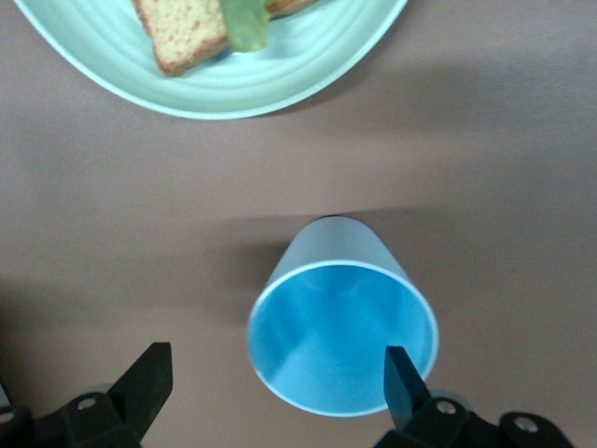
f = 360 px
How far ahead along the tool axis is the blue cup from the TCP?
A) 65 mm
B) 231 mm
C) 123 mm
=> A) 65 mm
In the image, to point at the plate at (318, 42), up or down for the end effector?
A) down
B) up
=> B) up
Need the left-right offset of the blue cup wrt the fingertips.
A) 33 mm left
B) 33 mm right
=> B) 33 mm right
What is the remaining forward travel for the fingers to reach the plate?
A) 46 mm
B) 24 mm
=> B) 24 mm
